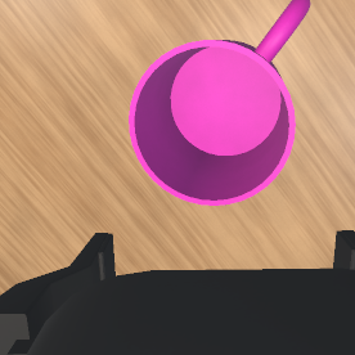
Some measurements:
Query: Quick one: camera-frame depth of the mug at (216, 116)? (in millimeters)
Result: Around 282 millimeters
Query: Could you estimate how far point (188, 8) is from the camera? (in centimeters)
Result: Around 26.6 centimeters
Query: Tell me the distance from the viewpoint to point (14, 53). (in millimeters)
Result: Around 301 millimeters
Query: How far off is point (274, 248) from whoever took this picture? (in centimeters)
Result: Around 31.0 centimeters
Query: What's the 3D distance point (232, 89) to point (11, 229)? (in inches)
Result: Around 8.8 inches
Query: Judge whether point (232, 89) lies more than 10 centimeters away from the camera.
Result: Yes
